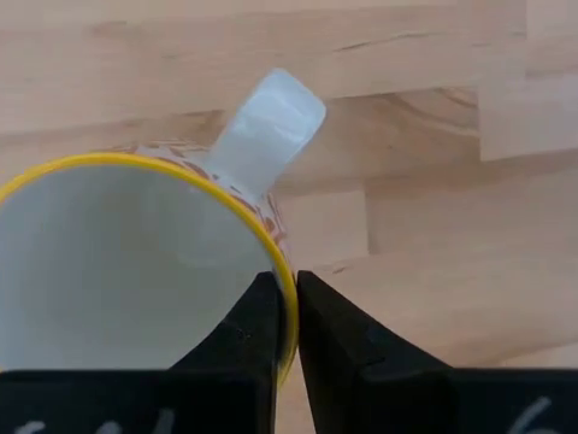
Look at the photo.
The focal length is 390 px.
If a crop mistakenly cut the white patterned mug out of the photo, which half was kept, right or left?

Right

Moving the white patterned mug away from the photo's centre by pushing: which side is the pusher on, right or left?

Right

